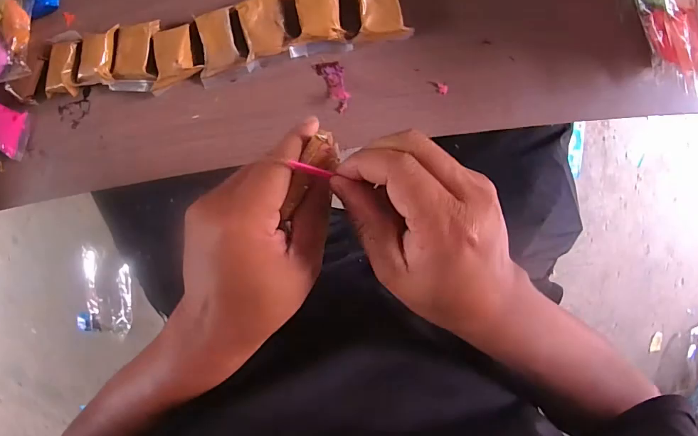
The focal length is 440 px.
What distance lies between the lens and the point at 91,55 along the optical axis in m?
0.34

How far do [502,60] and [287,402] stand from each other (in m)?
0.34

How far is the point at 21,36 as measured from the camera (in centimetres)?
35.2

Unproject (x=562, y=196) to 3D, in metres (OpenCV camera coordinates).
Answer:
(0.239, -0.023, 0.445)

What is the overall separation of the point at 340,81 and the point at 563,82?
0.723 feet

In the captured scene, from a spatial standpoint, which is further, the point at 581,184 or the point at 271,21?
the point at 581,184

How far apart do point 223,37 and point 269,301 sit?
0.23 metres

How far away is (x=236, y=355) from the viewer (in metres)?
0.26

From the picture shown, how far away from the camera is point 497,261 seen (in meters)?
0.24

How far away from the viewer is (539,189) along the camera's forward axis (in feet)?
1.44

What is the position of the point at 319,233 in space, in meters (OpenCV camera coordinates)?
(-0.018, 0.010, 0.264)

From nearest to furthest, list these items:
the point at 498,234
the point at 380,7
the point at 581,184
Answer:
the point at 498,234
the point at 380,7
the point at 581,184

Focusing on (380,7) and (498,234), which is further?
(380,7)

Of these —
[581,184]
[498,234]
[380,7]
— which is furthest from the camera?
[581,184]

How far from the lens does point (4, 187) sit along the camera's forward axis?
1.283ft

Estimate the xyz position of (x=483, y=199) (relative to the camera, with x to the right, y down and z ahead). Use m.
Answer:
(0.073, -0.010, 0.226)

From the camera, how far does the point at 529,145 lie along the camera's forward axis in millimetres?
451

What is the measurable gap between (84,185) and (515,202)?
0.45m

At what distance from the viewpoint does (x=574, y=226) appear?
1.508ft

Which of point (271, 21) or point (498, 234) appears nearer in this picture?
point (498, 234)

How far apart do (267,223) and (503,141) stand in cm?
32.9

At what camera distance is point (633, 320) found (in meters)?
1.16

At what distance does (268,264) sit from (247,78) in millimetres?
208
